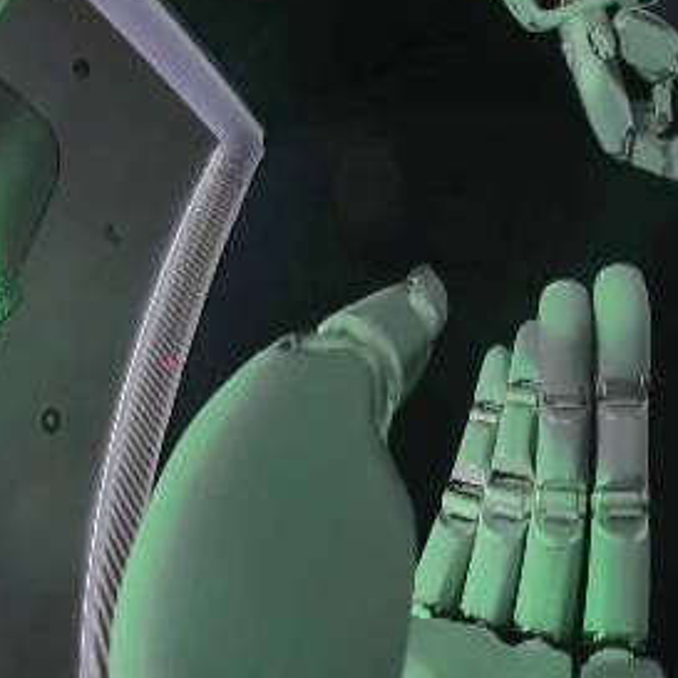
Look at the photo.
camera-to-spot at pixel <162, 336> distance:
1.21 m
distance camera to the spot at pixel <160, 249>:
1.24 m
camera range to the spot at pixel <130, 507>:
1.02 m
